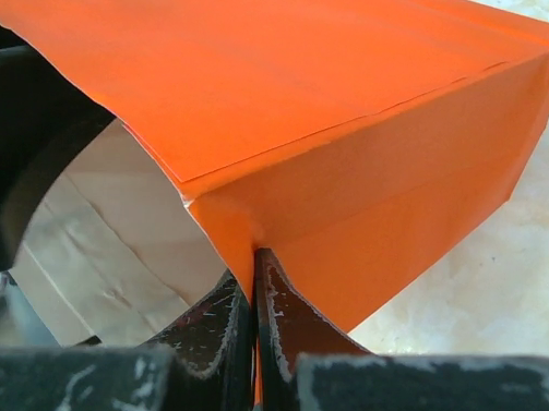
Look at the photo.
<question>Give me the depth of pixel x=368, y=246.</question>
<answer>It's 168mm away.</answer>
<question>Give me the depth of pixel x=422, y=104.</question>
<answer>It's 142mm away.</answer>
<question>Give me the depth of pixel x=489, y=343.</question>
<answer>It's 305mm away.</answer>
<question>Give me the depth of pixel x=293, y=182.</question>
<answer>It's 119mm away.</answer>
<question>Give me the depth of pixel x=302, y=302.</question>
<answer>It's 99mm away.</answer>
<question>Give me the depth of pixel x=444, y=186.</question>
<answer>It's 186mm away.</answer>
